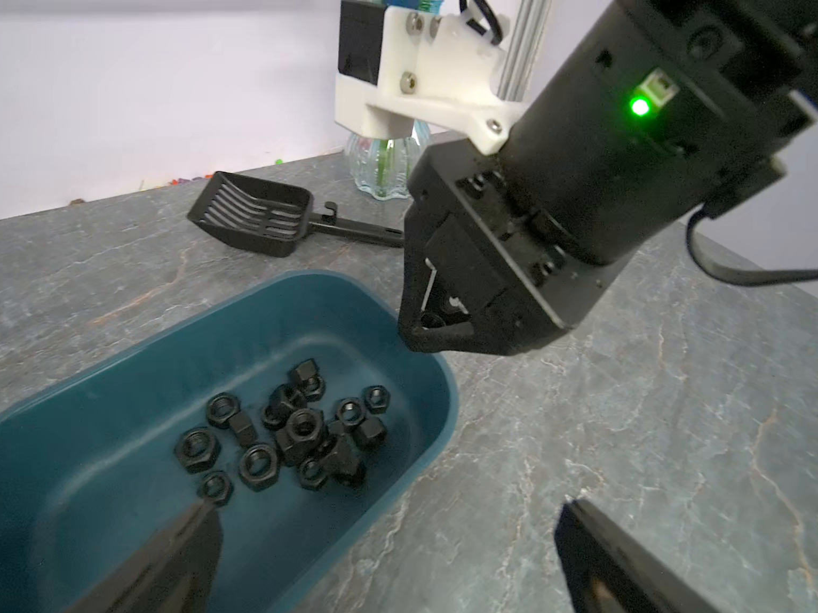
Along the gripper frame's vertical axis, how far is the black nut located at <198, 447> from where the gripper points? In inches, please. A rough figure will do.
Down: 4in
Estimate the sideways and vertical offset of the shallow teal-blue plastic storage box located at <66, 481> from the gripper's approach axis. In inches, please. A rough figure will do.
Left: 8in, down: 4in
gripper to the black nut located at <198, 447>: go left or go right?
Left
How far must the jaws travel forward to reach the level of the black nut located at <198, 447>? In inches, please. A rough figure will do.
5in
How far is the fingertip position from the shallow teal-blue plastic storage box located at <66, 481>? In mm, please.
231mm
